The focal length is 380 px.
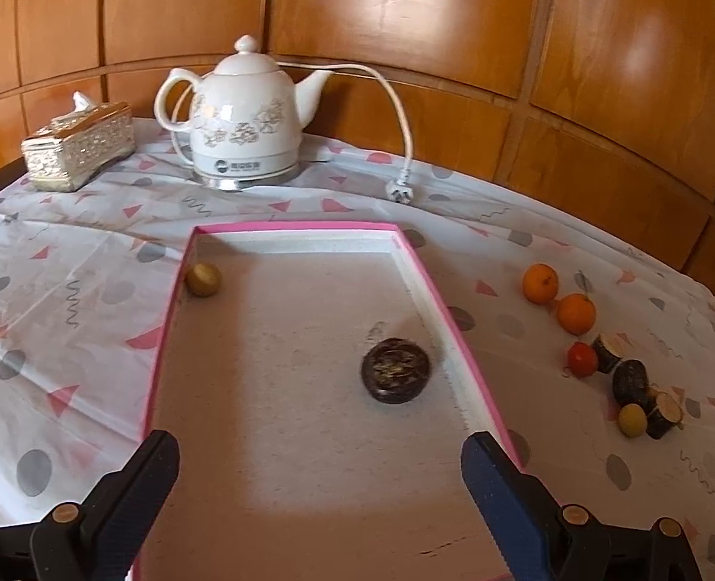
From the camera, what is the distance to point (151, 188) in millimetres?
426

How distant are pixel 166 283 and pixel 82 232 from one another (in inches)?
6.26

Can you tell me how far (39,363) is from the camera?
0.198m

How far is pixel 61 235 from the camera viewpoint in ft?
1.083

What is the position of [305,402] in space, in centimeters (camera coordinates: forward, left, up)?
(21.5, 3.0, -6.6)

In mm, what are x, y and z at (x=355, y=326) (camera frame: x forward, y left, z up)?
(273, 1, -26)

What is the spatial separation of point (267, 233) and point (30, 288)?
0.240m

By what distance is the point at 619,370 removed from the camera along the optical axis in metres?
0.266

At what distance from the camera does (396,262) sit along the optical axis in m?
0.343

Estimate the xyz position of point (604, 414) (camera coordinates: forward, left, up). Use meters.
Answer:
(0.249, -0.204, -0.093)

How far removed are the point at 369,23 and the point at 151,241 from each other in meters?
0.405

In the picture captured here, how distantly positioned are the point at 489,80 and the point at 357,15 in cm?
19.8

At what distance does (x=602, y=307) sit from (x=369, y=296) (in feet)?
0.926

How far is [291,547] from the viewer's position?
147 millimetres

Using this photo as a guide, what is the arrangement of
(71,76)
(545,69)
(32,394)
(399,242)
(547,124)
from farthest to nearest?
(71,76) → (547,124) → (545,69) → (399,242) → (32,394)

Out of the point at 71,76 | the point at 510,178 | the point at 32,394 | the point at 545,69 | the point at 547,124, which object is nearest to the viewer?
the point at 32,394

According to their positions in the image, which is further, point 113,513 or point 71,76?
point 71,76

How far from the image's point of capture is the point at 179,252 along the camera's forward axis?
319 mm

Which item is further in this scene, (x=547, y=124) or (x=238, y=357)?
(x=547, y=124)

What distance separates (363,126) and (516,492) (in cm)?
53.6

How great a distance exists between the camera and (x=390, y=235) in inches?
13.69

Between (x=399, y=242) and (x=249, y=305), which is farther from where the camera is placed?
(x=399, y=242)

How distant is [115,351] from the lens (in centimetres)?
22.2
